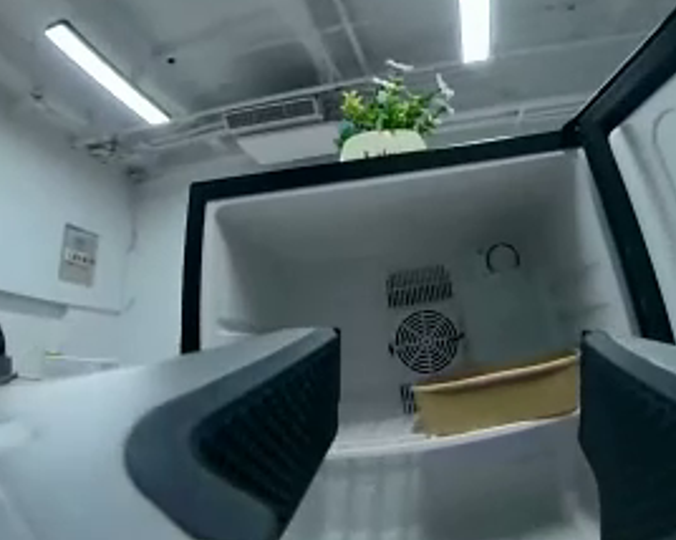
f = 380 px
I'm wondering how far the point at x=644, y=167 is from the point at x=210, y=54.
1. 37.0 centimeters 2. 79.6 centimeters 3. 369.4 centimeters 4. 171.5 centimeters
3
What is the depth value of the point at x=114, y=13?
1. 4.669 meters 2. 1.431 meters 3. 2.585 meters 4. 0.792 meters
3
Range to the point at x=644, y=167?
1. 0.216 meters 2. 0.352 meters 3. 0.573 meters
1
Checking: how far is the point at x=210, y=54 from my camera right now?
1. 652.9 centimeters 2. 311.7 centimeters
2
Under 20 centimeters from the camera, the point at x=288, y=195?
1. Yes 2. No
2
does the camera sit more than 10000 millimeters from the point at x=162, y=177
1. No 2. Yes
1
